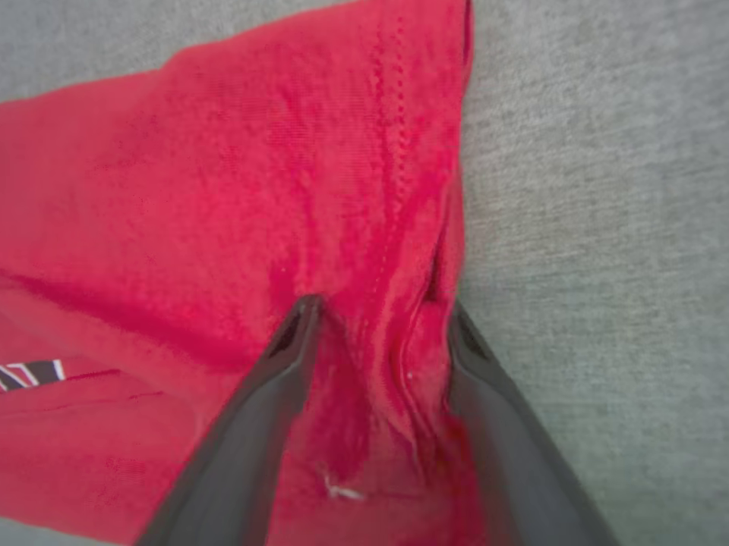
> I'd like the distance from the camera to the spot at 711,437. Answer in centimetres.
The depth is 8.1 centimetres.
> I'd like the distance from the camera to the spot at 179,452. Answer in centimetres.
The depth is 12.6 centimetres.
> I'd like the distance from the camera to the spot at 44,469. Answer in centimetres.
The depth is 14.9 centimetres.
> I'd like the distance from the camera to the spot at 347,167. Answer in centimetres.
The depth is 9.4 centimetres.
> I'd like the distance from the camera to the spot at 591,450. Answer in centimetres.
The depth is 8.9 centimetres.
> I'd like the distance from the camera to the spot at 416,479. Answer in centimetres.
The depth is 10.3 centimetres.
